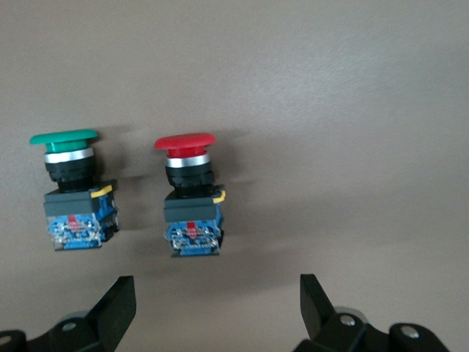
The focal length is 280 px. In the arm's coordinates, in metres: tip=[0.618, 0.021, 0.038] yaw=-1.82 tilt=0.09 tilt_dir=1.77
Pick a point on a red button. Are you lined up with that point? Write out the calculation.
Red button: at (188, 191)
Where the gripper would land: (226, 245)
Error right in the image ≈ -0.022 m
Error up in the image ≈ 0.046 m
Image right, in the arm's axes = (cos(yaw), sin(yaw)) = (cos(-1.82), sin(-1.82)) = (-0.247, -0.969)
Image up, in the arm's axes = (-sin(yaw), cos(yaw)) = (0.969, -0.247)
Move = error right * image right + error up * image up = -0.022 * (-0.247, -0.969) + 0.046 * (0.969, -0.247) = (0.050, 0.010) m
Goal = tip + move = (0.618, 0.021) + (0.050, 0.010) = (0.668, 0.031) m
Distance to move = sqrt(0.050^2 + 0.010^2) = 0.051 m
Lined up (within 0.02 m)? 0.051 >= 0.02, so no
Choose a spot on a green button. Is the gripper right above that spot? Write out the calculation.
Green button: at (72, 187)
Where the gripper would land: (226, 245)
Error right in the image ≈ -0.100 m
Error up in the image ≈ 0.050 m
Image right, in the arm's axes = (cos(yaw), sin(yaw)) = (cos(-1.82), sin(-1.82)) = (-0.247, -0.969)
Image up, in the arm's axes = (-sin(yaw), cos(yaw)) = (0.969, -0.247)
Move = error right * image right + error up * image up = -0.100 * (-0.247, -0.969) + 0.050 * (0.969, -0.247) = (0.073, 0.085) m
Goal = tip + move = (0.618, 0.021) + (0.073, 0.085) = (0.691, 0.106) m
Distance to move = sqrt(0.073^2 + 0.085^2) = 0.112 m
Lined up (within 0.02 m)? 0.112 >= 0.02, so no
